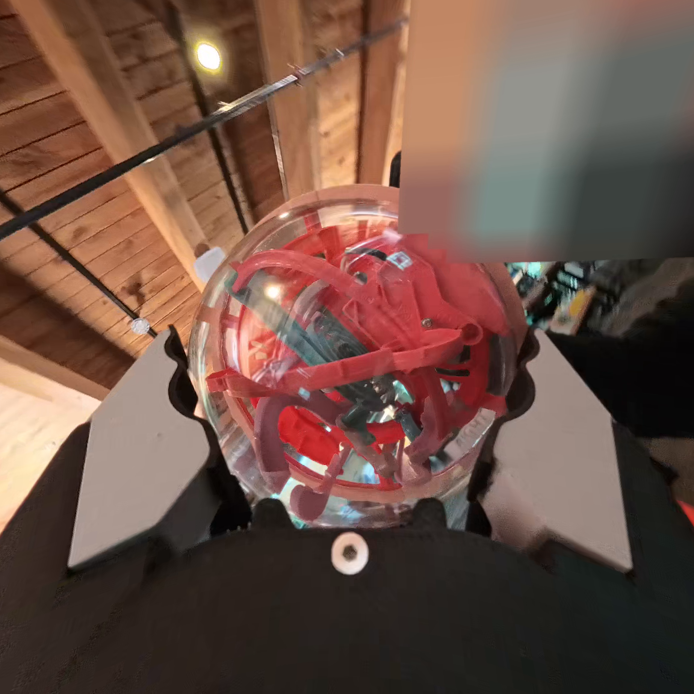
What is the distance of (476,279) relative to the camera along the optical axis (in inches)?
4.37

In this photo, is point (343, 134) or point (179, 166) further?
point (343, 134)

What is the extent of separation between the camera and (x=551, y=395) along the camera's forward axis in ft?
0.277

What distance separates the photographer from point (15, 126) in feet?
4.662

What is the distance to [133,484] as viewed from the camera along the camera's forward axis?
0.064 metres

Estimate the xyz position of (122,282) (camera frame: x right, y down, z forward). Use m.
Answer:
(-1.631, -0.474, 2.230)

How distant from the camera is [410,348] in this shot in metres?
0.112

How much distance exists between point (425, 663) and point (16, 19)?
2.307 meters

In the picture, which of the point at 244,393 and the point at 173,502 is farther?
the point at 244,393

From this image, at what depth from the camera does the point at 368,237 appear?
0.122m

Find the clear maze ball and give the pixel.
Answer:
(354,357)

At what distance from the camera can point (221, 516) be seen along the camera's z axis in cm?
7.7

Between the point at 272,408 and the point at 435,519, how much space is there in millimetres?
77

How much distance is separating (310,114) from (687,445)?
124.59 inches

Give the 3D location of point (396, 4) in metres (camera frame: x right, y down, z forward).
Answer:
(0.414, -2.805, 2.431)

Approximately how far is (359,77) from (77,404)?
3.697 metres

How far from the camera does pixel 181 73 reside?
5.910 feet

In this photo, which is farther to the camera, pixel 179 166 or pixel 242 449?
pixel 179 166
